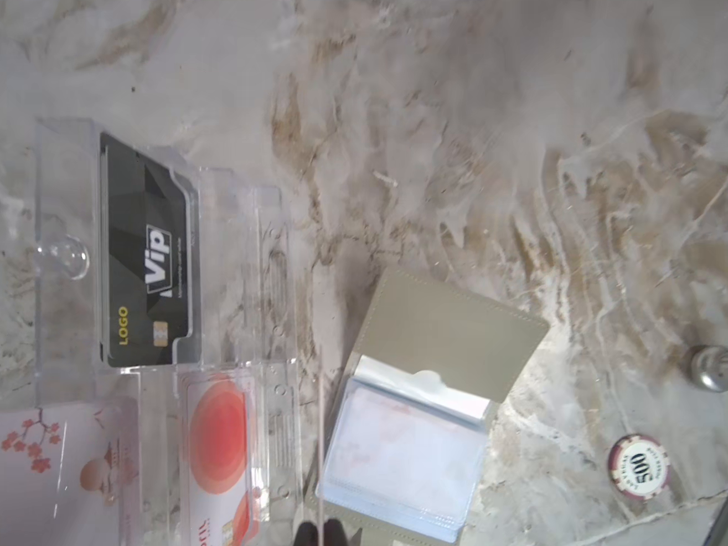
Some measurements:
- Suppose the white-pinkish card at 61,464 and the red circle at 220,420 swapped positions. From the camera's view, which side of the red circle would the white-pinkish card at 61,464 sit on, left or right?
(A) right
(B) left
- A
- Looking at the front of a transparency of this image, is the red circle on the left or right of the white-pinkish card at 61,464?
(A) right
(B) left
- A
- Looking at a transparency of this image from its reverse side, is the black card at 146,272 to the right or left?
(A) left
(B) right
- B
